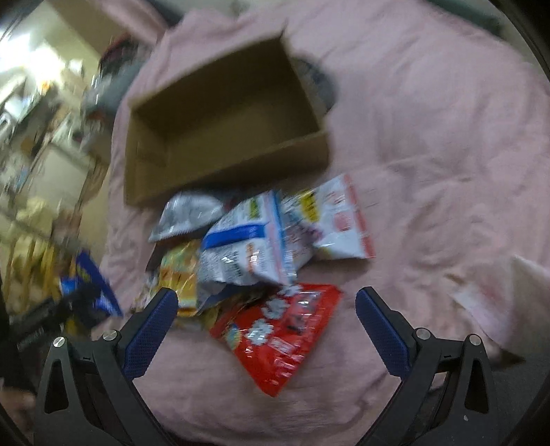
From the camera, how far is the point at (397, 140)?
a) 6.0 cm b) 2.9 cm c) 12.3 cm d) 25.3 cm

d)

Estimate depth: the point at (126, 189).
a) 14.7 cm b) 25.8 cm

b)

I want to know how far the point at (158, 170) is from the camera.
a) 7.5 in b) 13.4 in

b)

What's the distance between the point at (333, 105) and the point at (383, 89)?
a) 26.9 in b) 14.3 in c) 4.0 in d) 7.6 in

c)

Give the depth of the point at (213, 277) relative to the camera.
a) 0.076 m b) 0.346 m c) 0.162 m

c)

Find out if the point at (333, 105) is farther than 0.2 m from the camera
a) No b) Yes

b)

